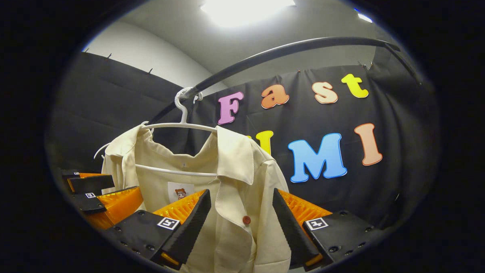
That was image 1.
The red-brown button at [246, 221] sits 13.5 centimeters from the camera.
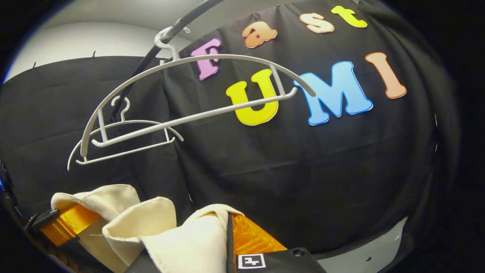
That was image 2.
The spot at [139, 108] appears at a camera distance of 87.9 centimeters.
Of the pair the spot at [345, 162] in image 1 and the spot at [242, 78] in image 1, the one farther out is the spot at [242, 78] in image 1.
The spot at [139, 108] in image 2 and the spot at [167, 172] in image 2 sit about 51.9 centimeters from each other.
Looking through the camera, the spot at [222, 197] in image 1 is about 14.8 centimeters away.
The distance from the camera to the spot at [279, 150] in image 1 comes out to 77.7 centimeters.
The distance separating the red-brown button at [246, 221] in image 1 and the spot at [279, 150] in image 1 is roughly 68.2 centimeters.
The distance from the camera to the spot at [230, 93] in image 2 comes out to 89.6 centimeters.
